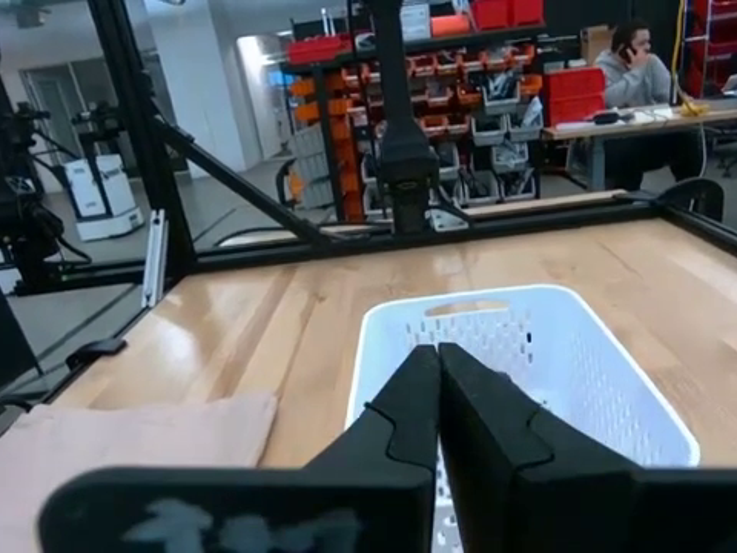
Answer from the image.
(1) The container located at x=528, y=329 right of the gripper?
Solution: yep
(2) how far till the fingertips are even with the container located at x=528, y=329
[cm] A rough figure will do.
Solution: The container located at x=528, y=329: 23cm.
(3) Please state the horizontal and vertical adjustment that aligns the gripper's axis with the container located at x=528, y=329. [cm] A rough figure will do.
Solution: Go 9cm right and 11cm down.
